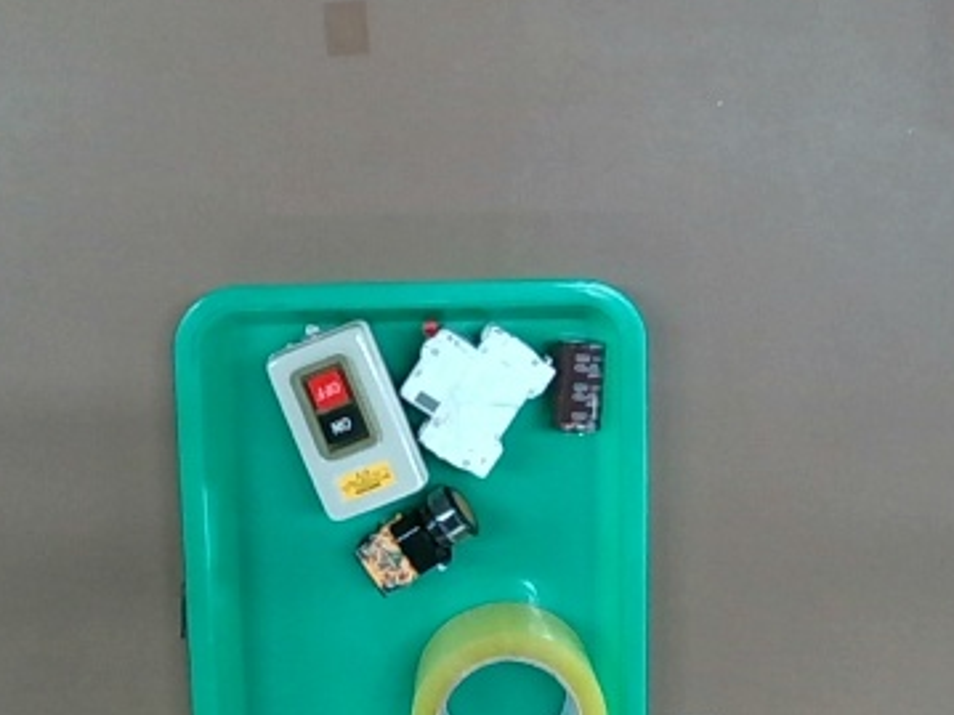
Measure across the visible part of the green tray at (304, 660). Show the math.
True span: about 26.4 cm
Opposite edges: (187, 567), (647, 558)
Span in pixels = sqrt((647 - 187)^2 + (567 - 558)^2) = 460 px
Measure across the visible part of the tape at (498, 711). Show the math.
True span: about 10.9 cm
Opposite edges: (413, 711), (607, 711)
Span in pixels = 607 - 413 = 194 px
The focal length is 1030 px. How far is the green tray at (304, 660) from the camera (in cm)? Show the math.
Distance from the camera = focal length * true span / span in pixels = 1030 * 26.4 / 460 = 59.1 cm
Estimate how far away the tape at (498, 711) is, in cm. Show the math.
Distance from the camera = focal length * true span / span in pixels = 1030 * 10.9 / 194 = 57.9 cm
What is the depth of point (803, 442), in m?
0.607
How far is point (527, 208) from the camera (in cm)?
59.0
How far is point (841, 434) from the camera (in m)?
0.606
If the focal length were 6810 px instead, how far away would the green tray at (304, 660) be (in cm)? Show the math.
Distance from the camera = focal length * true span / span in pixels = 6810 * 26.4 / 460 = 390.8 cm
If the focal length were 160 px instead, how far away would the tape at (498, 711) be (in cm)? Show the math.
Distance from the camera = focal length * true span / span in pixels = 160 * 10.9 / 194 = 9.0 cm
